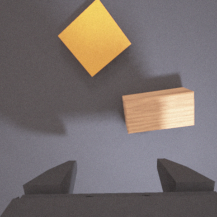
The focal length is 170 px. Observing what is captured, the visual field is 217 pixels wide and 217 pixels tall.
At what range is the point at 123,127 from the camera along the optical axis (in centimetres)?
18.5

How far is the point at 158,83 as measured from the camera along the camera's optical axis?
0.172m

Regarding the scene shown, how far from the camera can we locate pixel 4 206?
0.710 feet

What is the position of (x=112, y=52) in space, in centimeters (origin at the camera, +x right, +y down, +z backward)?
(0.4, -5.1, -15.4)

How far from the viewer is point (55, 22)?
0.156m

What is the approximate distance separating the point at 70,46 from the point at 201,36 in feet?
0.401

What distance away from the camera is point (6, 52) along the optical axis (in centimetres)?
16.4

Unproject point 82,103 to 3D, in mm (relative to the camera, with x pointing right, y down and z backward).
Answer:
(-27, -5, -178)

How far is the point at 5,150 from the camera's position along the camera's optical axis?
7.63 inches

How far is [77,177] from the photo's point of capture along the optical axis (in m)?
0.204

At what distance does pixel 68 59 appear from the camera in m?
0.166

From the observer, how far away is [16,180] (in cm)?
20.5

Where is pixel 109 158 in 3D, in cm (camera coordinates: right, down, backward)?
(0.1, 5.8, -19.6)

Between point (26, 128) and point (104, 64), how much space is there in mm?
110

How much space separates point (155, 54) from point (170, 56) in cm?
1.5
